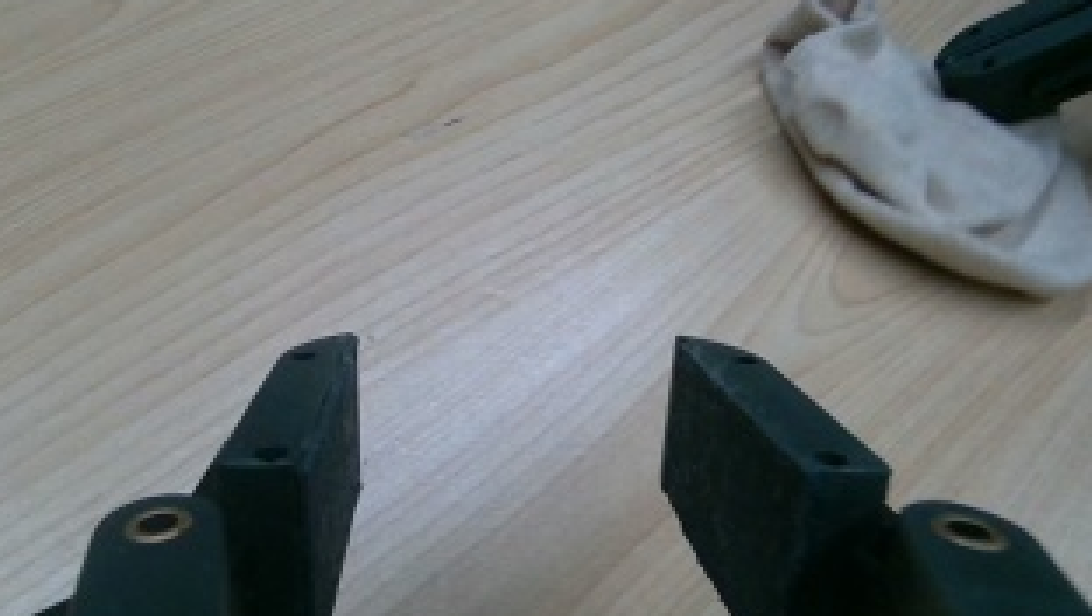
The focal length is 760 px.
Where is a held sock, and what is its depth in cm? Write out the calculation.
Location: (904, 162)
Edges: (770, 32), (1090, 282)
Size in pixels = √((1090 - 770)² + (282 - 32)²) = 406 px
Physical size ≈ 11.1 cm
Distance = focal length × physical size / size in pixels = 760 × 11.1 / 406 = 20.8 cm
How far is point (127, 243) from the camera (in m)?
0.186
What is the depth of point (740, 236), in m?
0.197
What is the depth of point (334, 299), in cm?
17.9
